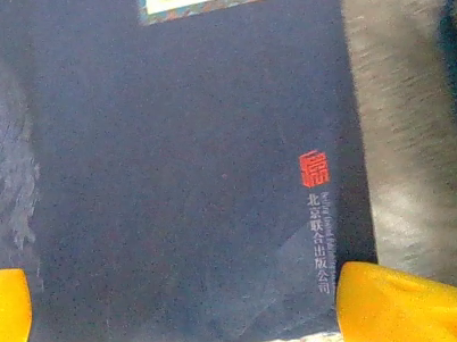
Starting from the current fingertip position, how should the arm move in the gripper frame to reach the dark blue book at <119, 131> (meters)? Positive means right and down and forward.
(-0.016, -0.022, 0.030)
